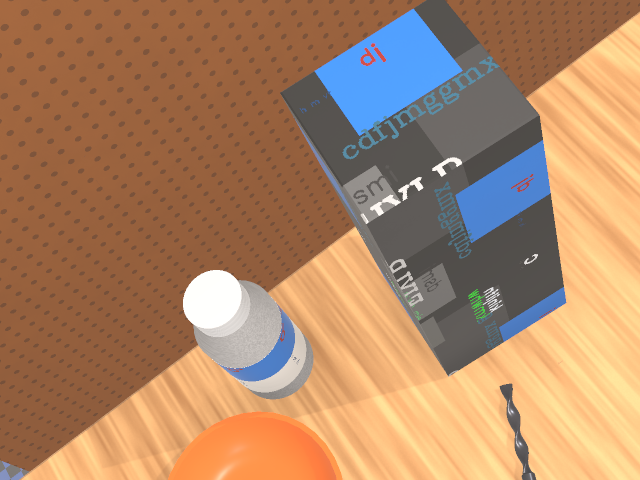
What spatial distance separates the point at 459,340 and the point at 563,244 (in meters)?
0.09

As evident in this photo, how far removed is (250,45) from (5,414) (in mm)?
489

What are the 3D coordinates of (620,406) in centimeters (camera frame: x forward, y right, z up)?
(52.0, 15.3, -8.5)

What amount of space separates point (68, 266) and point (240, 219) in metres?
0.19

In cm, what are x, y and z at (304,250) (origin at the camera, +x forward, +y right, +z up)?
(118.5, -1.8, -1.2)

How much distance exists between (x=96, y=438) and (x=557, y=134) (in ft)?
1.05

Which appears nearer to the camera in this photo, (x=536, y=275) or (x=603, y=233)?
(x=536, y=275)

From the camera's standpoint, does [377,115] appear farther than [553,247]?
No

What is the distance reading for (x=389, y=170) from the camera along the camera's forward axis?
0.38 meters

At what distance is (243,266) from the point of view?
1.13m

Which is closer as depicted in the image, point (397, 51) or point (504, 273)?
point (397, 51)

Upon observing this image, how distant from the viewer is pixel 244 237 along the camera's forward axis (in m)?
1.09

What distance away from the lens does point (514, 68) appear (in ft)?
3.79

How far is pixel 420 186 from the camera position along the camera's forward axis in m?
0.37

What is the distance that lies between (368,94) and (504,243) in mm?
100

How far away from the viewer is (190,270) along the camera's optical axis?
107.8cm

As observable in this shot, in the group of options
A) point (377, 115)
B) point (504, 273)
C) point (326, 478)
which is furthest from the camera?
point (326, 478)

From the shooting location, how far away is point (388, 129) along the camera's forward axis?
386 millimetres

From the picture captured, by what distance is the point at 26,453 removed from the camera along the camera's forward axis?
3.807ft

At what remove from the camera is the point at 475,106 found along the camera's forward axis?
0.38m

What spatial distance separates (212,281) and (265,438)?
10.8cm

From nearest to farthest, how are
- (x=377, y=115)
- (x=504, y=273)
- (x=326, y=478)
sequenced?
(x=377, y=115) → (x=504, y=273) → (x=326, y=478)

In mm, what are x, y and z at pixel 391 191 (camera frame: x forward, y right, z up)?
(375, 26, 18)
